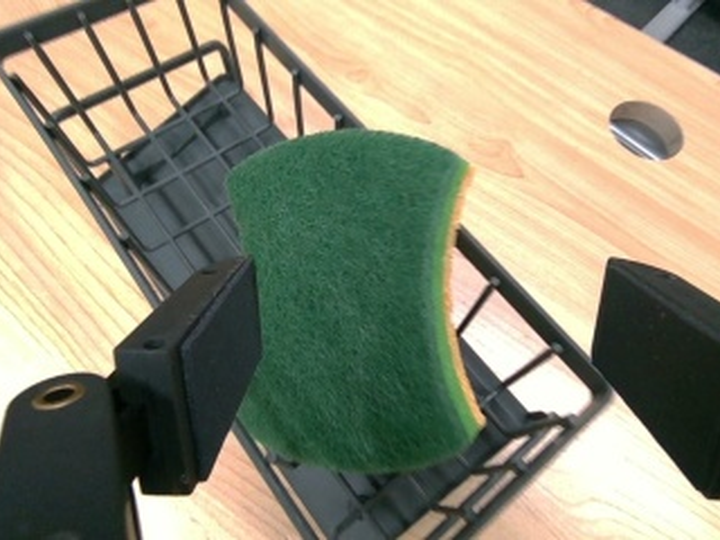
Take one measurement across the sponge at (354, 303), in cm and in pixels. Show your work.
True size ≈ 9.8 cm
Edges: (346, 130), (363, 470)
Size in the image = sqrt((363 - 346)^2 + (470 - 130)^2) = 340 px
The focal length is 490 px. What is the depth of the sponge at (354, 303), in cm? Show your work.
Distance from the camera = focal length * true size / size in the image = 490 * 9.8 / 340 = 14.1 cm
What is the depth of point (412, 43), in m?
0.34
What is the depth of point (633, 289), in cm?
8.9
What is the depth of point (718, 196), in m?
0.30
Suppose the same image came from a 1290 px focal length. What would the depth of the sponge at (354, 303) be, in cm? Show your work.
Distance from the camera = focal length * true size / size in the image = 1290 * 9.8 / 340 = 37.2 cm
